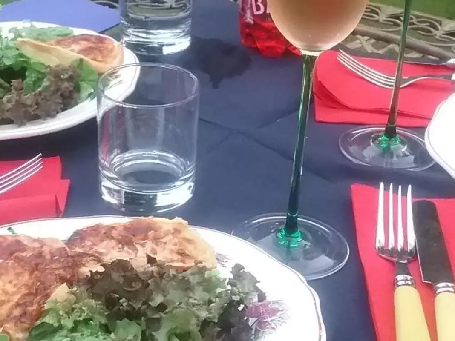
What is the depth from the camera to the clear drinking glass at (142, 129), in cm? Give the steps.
Opposite edges: (148, 62), (148, 215)
Actual span across the line of sight ≈ 12.6 cm
Span in pixels = 215 - 62 = 153 px
Focal length ≈ 920 px
Depth = focal length × actual span / span in pixels = 920 × 12.6 / 153 = 75.8 cm
